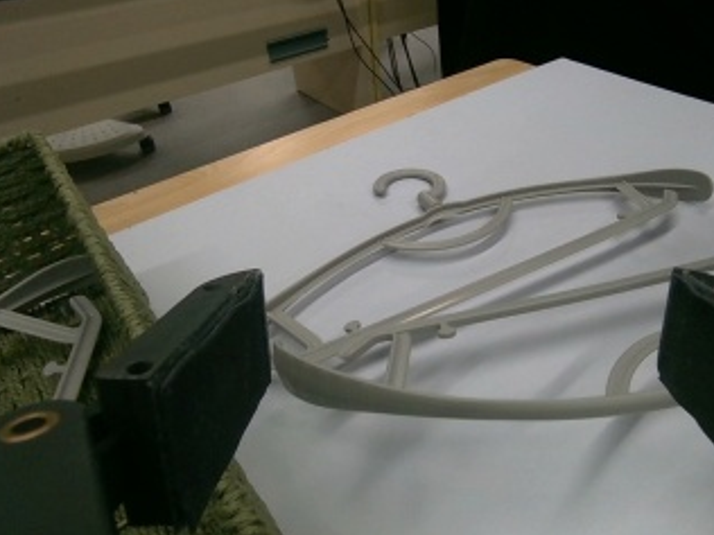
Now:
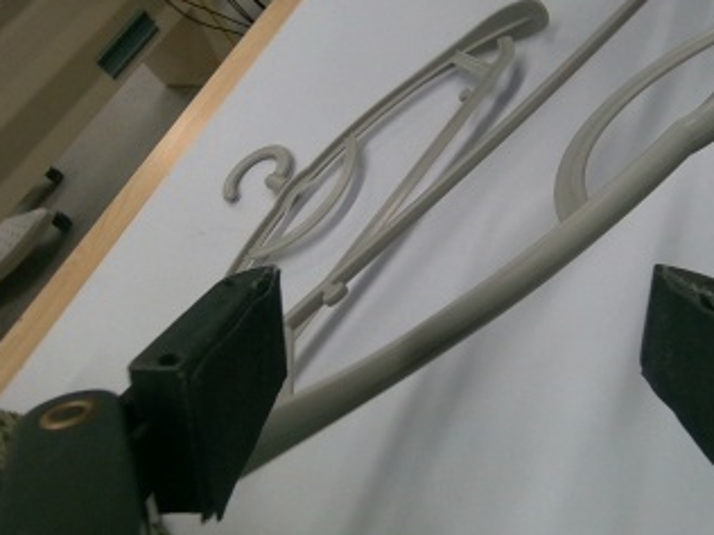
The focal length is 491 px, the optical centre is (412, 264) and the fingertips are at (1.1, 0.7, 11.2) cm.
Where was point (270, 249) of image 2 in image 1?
[402, 245]
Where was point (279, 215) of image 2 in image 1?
[419, 225]
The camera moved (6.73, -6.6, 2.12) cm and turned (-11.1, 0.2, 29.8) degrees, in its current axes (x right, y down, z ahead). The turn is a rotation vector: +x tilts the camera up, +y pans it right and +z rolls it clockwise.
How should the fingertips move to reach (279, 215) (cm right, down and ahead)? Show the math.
In image 1: (419, 225)
Lens distortion: small
With the camera's turn undone = (419, 225) rotated by (11.1, -0.2, -29.8) degrees = (372, 133)
Parallax in x = 372 − 279 = 93 px
Pixels from centre = 372 − 412 = -40 px
Depth = (focal length × move right − pixels from centre × move ahead) ÷ parallax = (491 × 6.73 − (-40) × 2.12) ÷ 93 = (3304.43 − (-84.8)) ÷ 93 = 3389.23 ÷ 93 = 36.4 cm
Right of the camera = (x − centre x) × depth ÷ focal length = (279 − 412) × 36.4 ÷ 491 = -9.9 cm
Down from the camera = (y − centre y) × depth ÷ focal length = (215 − 264) × 36.4 ÷ 491 = -3.6 cm
From the fingertips = (right, down, depth) − fingertips = (-9.9, -3.6, 36.4) − (1.1, 0.7, 11.2) = (-11.0, -4.3, 25.2) cm
Between the fingers? no
